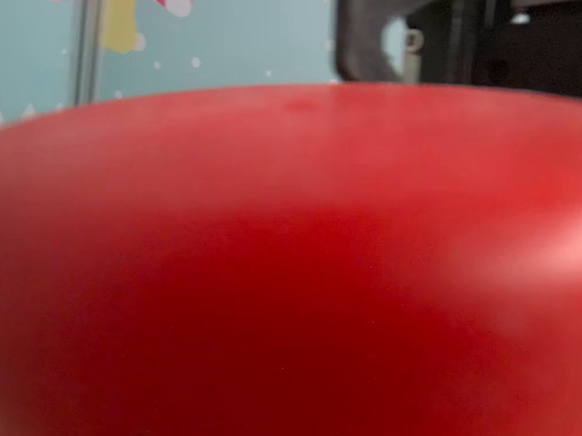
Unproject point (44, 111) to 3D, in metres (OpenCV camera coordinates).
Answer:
(-0.428, -0.170, 0.704)

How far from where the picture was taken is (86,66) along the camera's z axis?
0.73 meters

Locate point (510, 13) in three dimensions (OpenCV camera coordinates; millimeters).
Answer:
(74, -64, 138)

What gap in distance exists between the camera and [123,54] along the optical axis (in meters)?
0.73

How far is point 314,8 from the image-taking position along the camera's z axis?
2.099 feet

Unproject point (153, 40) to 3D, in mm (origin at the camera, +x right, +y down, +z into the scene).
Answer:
(-239, -285, 715)

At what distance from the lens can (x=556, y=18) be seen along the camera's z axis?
4.99 inches

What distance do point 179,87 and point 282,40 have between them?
0.20 metres

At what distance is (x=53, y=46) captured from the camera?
0.69 metres

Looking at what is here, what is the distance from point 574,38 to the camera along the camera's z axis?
0.12 meters

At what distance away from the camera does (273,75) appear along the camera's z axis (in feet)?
2.22

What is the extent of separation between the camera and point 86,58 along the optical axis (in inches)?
28.77

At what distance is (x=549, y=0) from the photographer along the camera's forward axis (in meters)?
0.13
